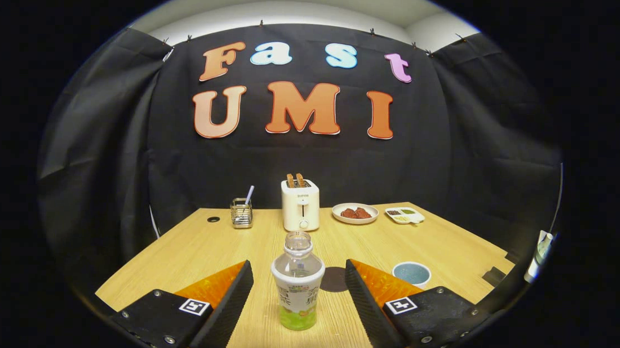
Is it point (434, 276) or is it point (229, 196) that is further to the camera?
point (229, 196)

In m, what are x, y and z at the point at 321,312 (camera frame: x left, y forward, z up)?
(-0.027, 0.236, -0.286)

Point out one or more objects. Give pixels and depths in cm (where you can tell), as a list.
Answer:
- small divided dish (405, 216): 68.0 cm
- utensil (249, 195): 65.7 cm
- dark round coaster (336, 278): 33.3 cm
- clear plastic bottle (297, 283)
- wooden table (206, 253): 40.8 cm
- white cup (412, 273): 26.6 cm

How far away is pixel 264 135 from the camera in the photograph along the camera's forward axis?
2.665 ft

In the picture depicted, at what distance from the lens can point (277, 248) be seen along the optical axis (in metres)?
0.461

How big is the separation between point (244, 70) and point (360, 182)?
91.6cm

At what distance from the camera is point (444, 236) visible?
475mm

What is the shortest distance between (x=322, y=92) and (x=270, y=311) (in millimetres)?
973

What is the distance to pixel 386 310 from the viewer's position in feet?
0.194

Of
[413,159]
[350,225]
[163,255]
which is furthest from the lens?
[413,159]

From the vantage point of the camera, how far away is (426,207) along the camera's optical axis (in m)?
1.025

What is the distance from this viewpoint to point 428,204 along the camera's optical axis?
3.368ft

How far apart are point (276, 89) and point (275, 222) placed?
70.6cm

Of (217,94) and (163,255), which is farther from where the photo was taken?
(217,94)

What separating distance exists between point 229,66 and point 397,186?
3.989ft

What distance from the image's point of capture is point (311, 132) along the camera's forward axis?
0.841 meters

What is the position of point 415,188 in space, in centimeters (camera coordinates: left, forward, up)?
(-65.2, 99.3, -8.9)

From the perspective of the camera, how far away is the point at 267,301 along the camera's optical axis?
26.5 cm
